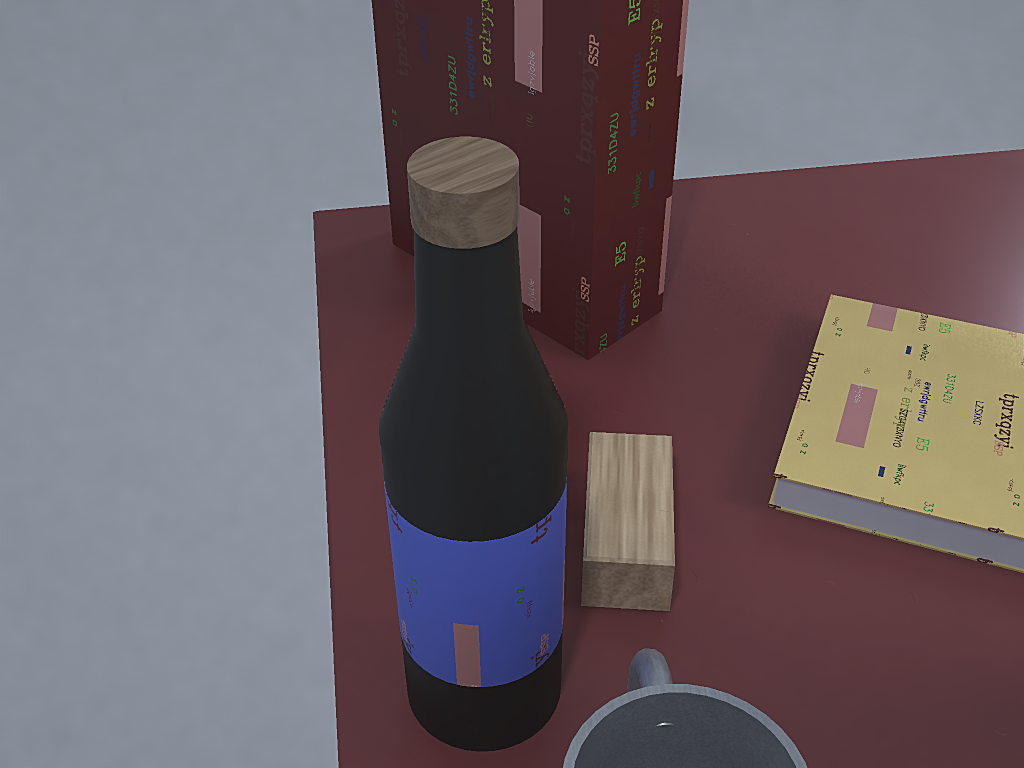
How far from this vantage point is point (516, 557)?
1.270 feet

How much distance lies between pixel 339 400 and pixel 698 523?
7.42 inches

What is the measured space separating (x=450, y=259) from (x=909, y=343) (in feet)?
1.140

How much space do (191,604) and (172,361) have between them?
49.3 centimetres

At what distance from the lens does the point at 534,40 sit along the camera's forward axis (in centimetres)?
54.2

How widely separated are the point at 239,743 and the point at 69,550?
0.395m

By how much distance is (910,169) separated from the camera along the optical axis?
76.8 cm

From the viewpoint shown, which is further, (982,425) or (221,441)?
(221,441)

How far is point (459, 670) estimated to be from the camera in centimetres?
42.1

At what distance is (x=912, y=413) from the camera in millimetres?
563

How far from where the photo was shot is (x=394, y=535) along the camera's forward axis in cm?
40.0

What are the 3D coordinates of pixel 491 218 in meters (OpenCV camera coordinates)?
(-0.005, -0.044, 0.321)

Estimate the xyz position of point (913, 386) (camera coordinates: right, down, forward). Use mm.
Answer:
(191, 1, 578)

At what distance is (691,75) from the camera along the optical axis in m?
2.590

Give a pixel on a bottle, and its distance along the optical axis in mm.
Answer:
(475, 464), 360 mm

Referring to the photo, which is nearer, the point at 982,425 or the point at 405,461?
the point at 405,461

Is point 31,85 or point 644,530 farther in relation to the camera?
point 31,85

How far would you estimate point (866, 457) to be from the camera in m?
0.541
